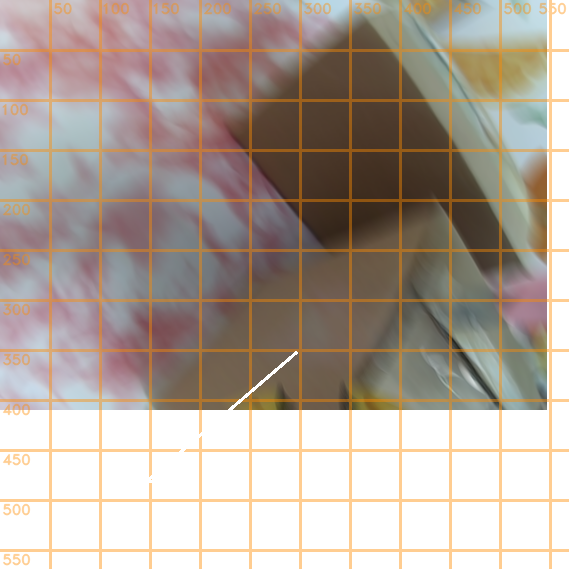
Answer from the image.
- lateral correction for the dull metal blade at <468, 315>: Right: 6.3 cm
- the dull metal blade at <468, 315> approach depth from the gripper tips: 2.9 cm
